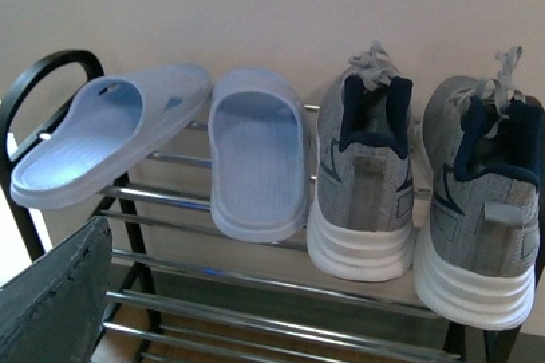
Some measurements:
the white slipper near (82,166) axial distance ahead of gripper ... 11.3 in
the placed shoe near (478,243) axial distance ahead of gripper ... 7.1 in
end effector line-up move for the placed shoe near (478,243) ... right by 4.5 in, then down by 6.8 in
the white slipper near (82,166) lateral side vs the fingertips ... left
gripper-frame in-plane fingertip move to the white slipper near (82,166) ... left by 7.2 in, then down by 7.5 in
